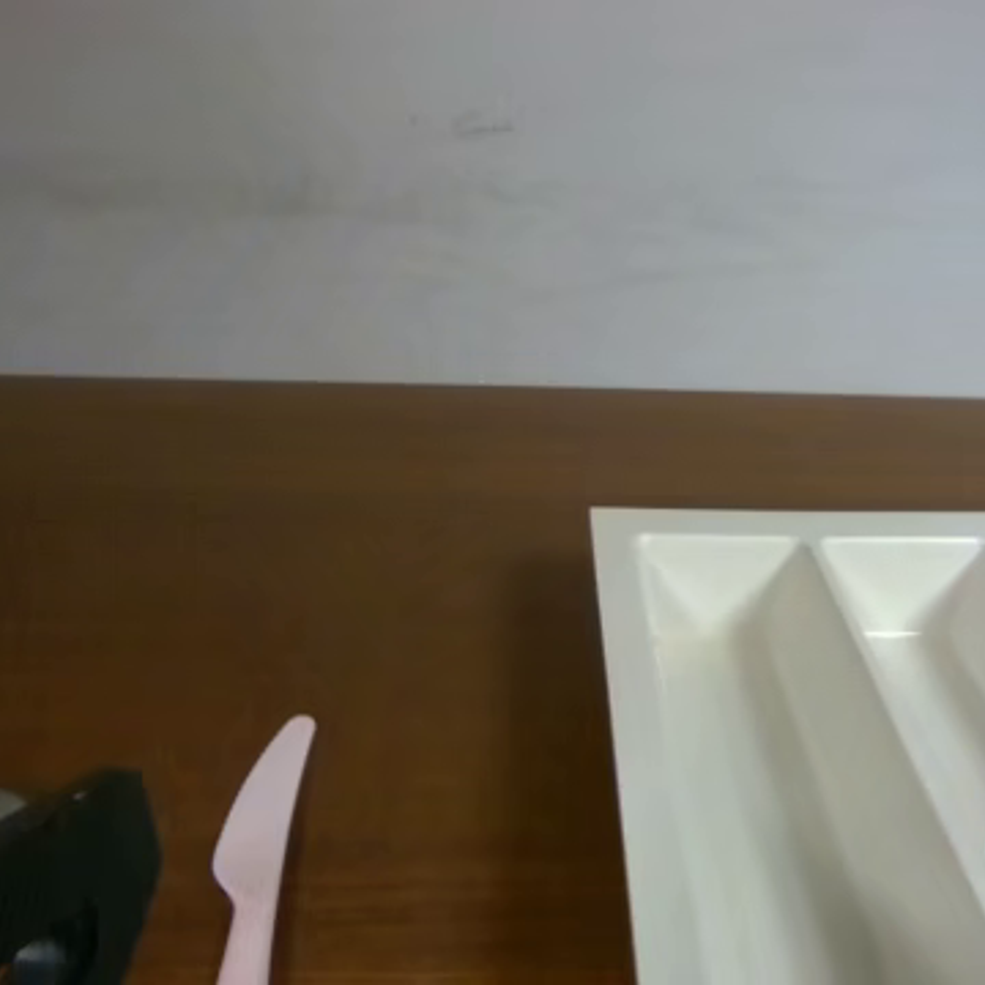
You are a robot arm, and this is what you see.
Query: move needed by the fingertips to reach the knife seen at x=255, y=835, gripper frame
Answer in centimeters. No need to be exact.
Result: 10 cm to the left, 15 cm down, 14 cm forward.
